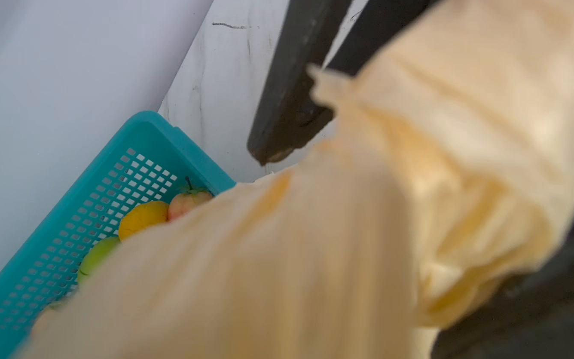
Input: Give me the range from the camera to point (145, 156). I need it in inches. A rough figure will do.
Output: 14 in
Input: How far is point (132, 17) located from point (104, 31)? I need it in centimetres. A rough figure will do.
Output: 5 cm
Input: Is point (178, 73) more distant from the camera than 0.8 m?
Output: No
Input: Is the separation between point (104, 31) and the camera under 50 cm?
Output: Yes
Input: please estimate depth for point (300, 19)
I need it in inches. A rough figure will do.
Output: 2 in
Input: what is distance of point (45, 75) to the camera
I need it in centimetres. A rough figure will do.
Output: 34 cm
